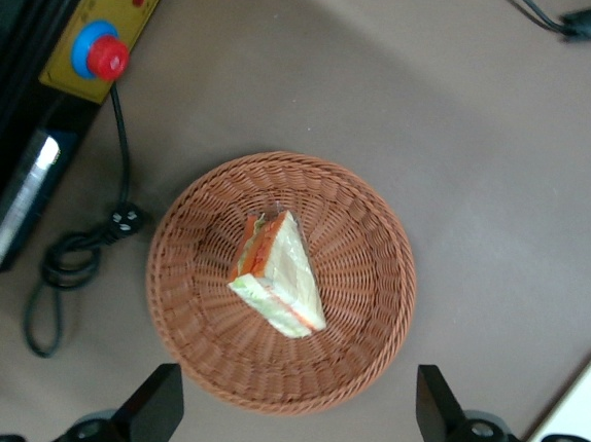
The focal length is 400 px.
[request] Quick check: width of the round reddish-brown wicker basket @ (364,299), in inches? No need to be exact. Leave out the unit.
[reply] 11
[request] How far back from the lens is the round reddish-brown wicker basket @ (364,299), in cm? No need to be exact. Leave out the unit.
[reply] 48
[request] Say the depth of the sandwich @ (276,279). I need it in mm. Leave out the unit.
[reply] 362
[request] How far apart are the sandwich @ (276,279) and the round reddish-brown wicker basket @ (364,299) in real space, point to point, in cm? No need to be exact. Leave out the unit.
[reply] 15
